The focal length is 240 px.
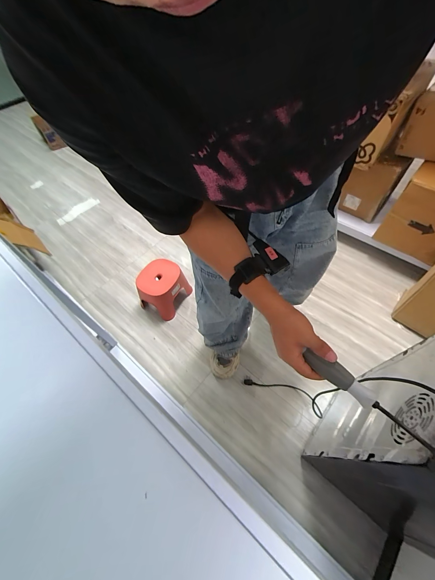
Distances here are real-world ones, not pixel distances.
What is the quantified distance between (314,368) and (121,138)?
375 mm

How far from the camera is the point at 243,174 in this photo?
0.967 feet

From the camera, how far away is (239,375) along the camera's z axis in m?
1.077

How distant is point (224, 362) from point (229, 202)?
84.3cm

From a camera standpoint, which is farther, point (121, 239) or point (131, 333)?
point (121, 239)

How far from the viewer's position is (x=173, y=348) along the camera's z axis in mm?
1154

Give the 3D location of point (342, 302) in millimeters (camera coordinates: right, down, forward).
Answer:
(659, 65, 1279)

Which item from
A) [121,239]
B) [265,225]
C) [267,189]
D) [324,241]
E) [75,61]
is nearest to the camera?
[75,61]

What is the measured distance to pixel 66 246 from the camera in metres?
1.575

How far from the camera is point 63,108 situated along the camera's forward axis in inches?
8.14

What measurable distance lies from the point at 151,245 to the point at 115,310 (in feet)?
1.567

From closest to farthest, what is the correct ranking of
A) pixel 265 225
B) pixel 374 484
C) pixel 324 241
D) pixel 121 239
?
pixel 265 225, pixel 324 241, pixel 374 484, pixel 121 239

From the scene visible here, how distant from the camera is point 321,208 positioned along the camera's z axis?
1.922ft

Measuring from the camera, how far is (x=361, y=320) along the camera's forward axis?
1212 mm

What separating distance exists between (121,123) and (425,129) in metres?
1.336

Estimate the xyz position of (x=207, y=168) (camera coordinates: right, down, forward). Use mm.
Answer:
(-11, -134, 269)

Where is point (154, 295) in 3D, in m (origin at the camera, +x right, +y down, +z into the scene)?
(-0.289, 0.023, 1.116)

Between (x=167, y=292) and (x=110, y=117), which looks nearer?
(x=110, y=117)

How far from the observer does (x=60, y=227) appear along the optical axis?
1.715 m

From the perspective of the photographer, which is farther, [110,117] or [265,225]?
[265,225]

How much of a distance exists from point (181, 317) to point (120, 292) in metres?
0.382

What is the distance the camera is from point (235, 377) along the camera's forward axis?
42.52 inches

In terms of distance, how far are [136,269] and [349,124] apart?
1370 mm
